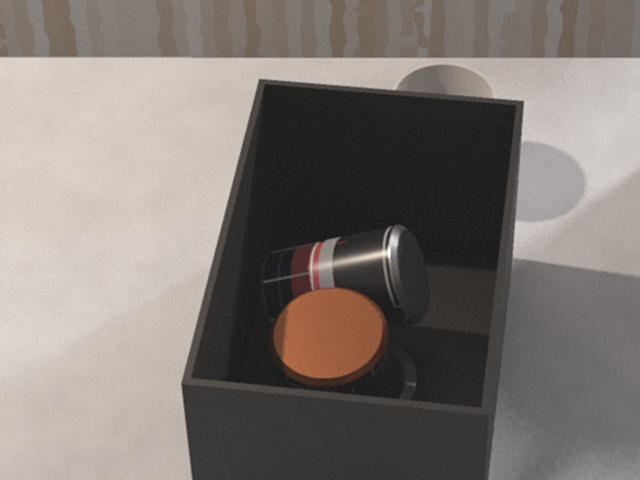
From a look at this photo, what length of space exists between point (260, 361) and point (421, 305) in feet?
0.459

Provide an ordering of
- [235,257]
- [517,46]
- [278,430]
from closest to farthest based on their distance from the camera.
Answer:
1. [278,430]
2. [235,257]
3. [517,46]

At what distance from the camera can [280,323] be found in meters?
1.374

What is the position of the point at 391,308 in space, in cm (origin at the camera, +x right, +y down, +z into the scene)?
(5.2, 5.0, 140.4)

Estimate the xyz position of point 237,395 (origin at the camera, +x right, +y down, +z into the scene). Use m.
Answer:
(-0.054, 0.101, 1.256)

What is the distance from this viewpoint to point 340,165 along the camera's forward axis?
1.506 meters

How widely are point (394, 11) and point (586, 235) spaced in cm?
57.0

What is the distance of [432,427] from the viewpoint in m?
1.250

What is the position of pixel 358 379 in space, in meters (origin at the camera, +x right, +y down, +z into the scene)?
(0.027, 0.097, 1.345)

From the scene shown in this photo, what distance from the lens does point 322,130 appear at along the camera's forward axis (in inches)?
58.34

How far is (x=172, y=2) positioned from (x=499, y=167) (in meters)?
0.689

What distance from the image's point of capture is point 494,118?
1.447 m

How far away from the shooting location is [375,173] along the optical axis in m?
1.507

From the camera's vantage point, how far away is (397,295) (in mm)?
1397

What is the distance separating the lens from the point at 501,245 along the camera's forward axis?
1.335m

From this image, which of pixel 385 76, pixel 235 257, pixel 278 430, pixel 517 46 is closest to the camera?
pixel 278 430

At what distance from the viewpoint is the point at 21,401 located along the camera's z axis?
4.813ft

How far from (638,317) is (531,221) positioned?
130 millimetres

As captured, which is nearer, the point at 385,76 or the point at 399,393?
the point at 399,393

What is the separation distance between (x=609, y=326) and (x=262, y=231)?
280mm

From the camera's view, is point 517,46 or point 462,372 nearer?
point 462,372

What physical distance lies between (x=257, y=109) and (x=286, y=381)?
21.2 centimetres

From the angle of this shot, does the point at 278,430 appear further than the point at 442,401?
No
